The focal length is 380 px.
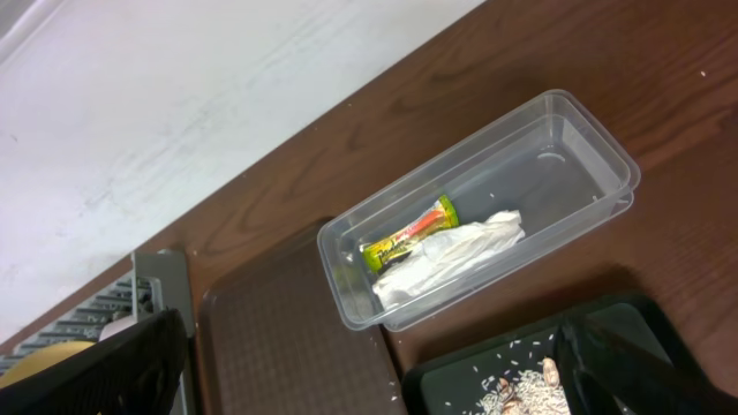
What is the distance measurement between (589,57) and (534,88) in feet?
0.246

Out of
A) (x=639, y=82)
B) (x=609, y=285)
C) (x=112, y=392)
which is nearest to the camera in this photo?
(x=112, y=392)

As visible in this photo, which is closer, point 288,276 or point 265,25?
point 265,25

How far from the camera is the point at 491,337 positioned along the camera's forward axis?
42.6 cm

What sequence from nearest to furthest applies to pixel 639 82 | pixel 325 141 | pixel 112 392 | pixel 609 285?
pixel 112 392
pixel 609 285
pixel 639 82
pixel 325 141

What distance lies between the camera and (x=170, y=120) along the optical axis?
0.560m

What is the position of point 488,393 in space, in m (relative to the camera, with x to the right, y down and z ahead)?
(0.133, 0.204, 0.404)

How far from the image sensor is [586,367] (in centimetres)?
7.8

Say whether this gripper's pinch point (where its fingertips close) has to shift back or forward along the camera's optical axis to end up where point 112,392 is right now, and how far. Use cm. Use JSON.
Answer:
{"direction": "back", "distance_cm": 2.1}

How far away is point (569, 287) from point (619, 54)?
300 millimetres

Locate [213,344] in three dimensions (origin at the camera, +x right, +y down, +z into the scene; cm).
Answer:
(-24.5, 22.3, 60.1)

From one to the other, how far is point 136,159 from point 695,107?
0.756m

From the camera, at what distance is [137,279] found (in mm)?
593

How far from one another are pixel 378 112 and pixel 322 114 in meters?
0.111

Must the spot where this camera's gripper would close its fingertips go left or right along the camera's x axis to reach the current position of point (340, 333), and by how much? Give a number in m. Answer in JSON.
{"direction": "left", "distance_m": 0.034}

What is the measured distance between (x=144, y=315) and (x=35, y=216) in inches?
10.34

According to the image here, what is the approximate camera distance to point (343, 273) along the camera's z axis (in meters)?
0.455

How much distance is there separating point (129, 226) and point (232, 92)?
36.5cm

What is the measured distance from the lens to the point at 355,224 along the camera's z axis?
0.478 metres

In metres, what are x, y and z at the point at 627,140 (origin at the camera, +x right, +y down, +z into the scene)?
(0.303, -0.076, 0.429)

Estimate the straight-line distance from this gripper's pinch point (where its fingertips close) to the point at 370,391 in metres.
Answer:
0.420

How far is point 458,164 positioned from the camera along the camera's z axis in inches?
18.75

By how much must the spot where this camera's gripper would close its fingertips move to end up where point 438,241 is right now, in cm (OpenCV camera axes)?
(8.9, 0.8, 36.2)

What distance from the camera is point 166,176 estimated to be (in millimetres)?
648

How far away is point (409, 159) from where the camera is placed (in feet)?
1.798

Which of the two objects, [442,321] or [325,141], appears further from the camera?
[325,141]

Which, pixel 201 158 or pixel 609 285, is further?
pixel 201 158
